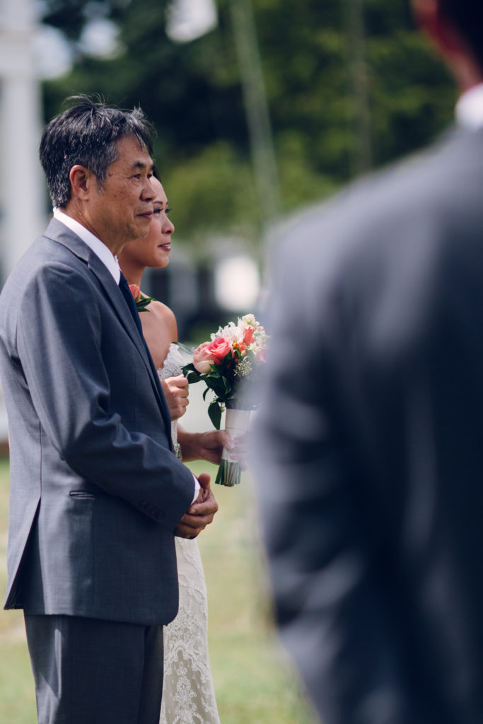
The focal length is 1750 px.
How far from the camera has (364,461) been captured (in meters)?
2.07

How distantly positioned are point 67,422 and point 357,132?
125 ft

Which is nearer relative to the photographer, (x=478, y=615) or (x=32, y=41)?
(x=478, y=615)

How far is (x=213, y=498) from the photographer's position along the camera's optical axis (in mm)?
5292

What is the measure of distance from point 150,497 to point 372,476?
8.54ft

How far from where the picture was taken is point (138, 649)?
15.4 ft

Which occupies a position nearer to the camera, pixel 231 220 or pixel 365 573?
pixel 365 573

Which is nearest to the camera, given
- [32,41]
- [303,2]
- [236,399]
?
[236,399]

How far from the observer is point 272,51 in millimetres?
42942

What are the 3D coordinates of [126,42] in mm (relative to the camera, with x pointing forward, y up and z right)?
(51750, 9474, -3413)

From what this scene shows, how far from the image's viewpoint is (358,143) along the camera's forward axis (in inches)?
1648

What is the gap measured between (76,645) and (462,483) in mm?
2689

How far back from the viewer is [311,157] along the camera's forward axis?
141 feet

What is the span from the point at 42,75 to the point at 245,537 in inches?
1391

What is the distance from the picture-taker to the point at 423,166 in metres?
2.08

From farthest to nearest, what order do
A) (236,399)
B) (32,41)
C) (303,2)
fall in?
(303,2)
(32,41)
(236,399)

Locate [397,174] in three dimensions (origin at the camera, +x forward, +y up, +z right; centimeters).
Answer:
(217, 23, 19)

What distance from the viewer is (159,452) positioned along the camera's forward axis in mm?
4677

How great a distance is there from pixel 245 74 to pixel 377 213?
1687 inches

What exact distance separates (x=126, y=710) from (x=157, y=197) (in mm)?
2103

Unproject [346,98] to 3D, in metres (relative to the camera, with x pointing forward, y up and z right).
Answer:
(42.21, 6.36, 2.54)

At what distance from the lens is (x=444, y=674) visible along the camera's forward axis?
2.05 metres

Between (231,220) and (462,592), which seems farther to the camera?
(231,220)
